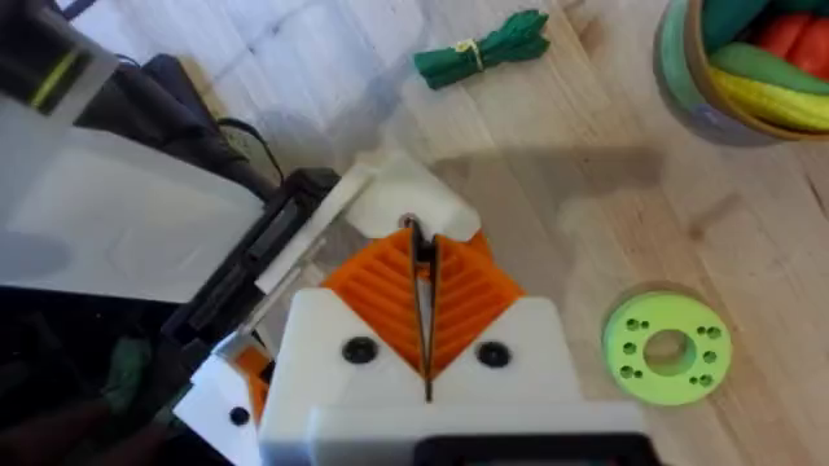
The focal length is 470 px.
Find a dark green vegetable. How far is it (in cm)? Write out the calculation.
Pixel: (486, 51)
Endpoints: (418, 69), (543, 29)
Size in the image = √((543 − 418)² + (69 − 29)²) = 131 px
True size ≈ 9.4 cm
Distance from the camera = focal length × true size ÷ size in the image = 470 × 9.4 ÷ 131 = 33.7 cm
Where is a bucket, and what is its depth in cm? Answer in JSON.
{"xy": [726, 70], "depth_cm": 27.8}
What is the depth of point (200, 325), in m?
0.22
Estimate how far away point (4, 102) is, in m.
0.12
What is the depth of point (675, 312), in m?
0.35
